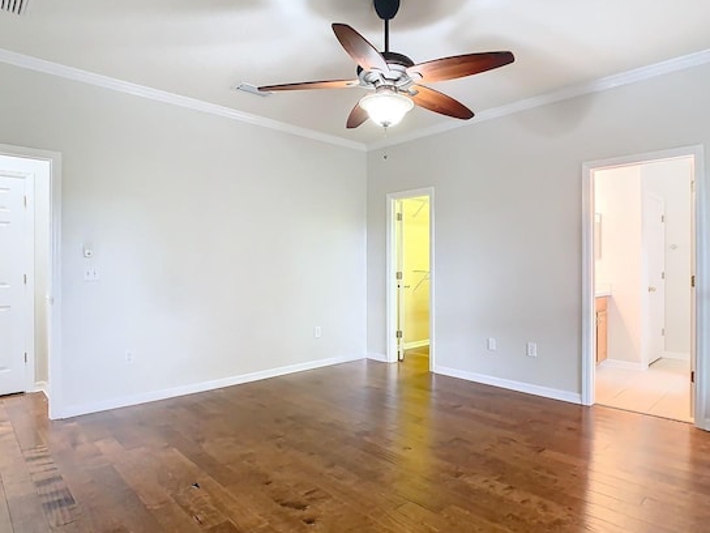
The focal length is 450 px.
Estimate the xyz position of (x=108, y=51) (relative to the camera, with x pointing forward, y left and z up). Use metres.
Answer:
(3.37, 1.78, 1.56)

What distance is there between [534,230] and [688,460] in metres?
2.19

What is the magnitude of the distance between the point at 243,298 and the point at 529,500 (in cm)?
335

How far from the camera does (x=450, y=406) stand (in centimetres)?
382

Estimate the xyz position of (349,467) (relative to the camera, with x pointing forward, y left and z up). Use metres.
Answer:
(2.73, 0.03, -1.23)

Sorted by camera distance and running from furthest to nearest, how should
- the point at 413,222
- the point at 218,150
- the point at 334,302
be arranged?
the point at 413,222
the point at 334,302
the point at 218,150

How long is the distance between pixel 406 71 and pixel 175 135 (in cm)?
270

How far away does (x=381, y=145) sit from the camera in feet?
18.6

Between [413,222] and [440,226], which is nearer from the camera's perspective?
[440,226]

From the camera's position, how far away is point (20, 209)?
454 centimetres

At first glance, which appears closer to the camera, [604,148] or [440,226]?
[604,148]

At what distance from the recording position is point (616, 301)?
5333mm

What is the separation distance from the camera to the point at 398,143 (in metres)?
5.45

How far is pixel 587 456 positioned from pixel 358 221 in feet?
12.5

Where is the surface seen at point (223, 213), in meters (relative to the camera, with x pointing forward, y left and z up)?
(4.61, 1.32, 0.53)

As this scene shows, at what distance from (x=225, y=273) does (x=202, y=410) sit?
1.38 metres

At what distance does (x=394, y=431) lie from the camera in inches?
130

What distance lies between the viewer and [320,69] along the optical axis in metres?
3.57

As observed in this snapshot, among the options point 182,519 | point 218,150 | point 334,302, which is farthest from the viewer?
point 334,302

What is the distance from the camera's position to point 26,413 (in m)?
3.89

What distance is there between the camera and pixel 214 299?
14.9ft

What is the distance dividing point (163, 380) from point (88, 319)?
86 centimetres

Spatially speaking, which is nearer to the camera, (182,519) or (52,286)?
(182,519)
